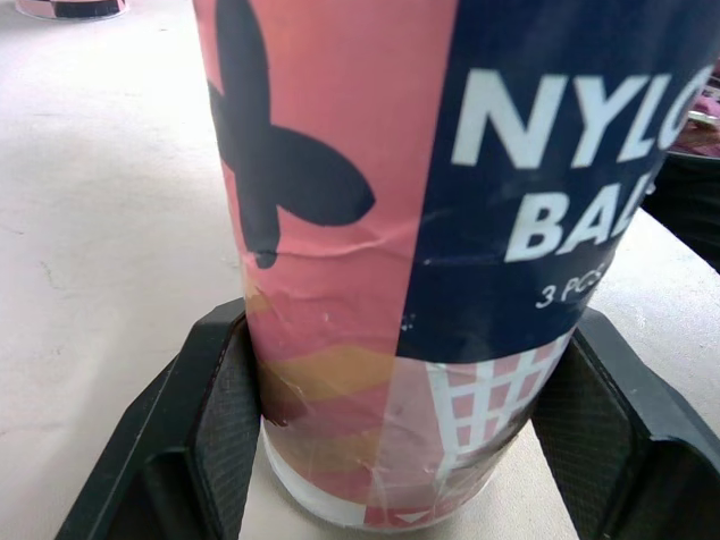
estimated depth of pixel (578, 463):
7 centimeters
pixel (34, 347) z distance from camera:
12 centimeters
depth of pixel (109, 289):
13 centimeters
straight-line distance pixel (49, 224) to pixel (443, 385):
16 centimeters
